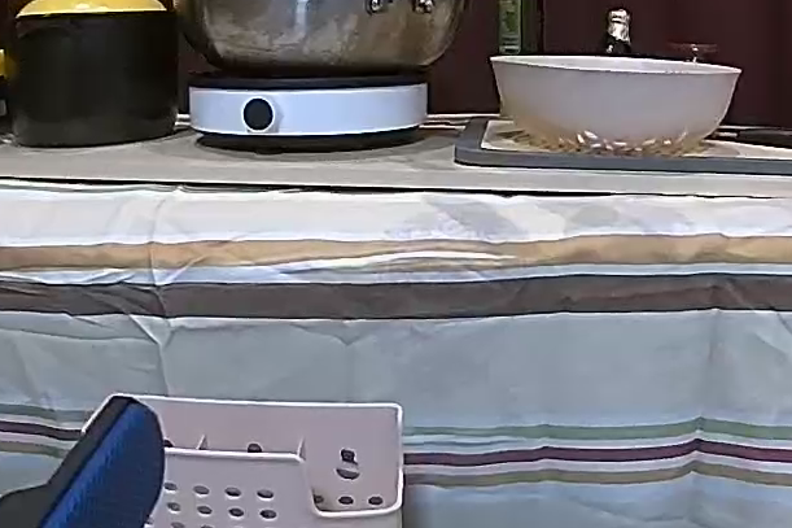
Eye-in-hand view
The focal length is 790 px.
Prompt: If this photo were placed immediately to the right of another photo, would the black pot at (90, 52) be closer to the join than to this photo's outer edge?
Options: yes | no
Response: yes

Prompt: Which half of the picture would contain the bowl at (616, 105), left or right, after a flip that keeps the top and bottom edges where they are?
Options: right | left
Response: left

